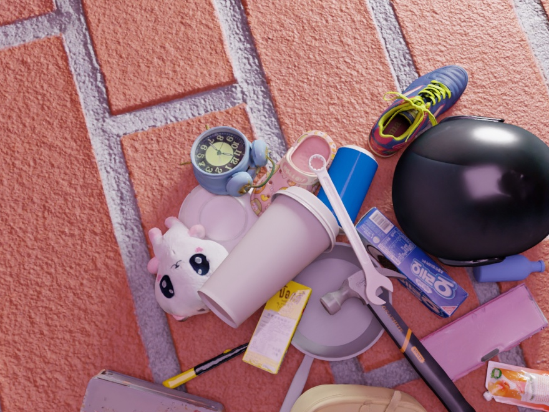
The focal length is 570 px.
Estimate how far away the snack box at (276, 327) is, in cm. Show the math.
Edges: (296, 282), (259, 368)
Real size across the line of sight ≈ 15.3 cm
Size in the image = √((296 - 259)² + (368 - 282)²) = 94 px
Depth = focal length × real size / size in the image = 570 × 15.3 / 94 = 92.8 cm
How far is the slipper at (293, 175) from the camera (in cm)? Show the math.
Edges: (327, 134), (257, 214)
Real size across the line of sight ≈ 18.7 cm
Size in the image = √((327 - 257)² + (214 - 134)²) = 106 px
Depth = focal length × real size / size in the image = 570 × 18.7 / 106 = 100.6 cm
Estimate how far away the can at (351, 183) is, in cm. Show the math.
Edges: (360, 147), (331, 212)
Real size across the line of sight ≈ 12.5 cm
Size in the image = √((360 - 331)² + (212 - 147)²) = 71 px
Depth = focal length × real size / size in the image = 570 × 12.5 / 71 = 100.4 cm
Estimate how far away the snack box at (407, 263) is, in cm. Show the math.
Edges: (360, 219), (457, 308)
Real size across the line of sight ≈ 23.1 cm
Size in the image = √((457 - 360)² + (308 - 219)²) = 132 px
Depth = focal length × real size / size in the image = 570 × 23.1 / 132 = 99.8 cm
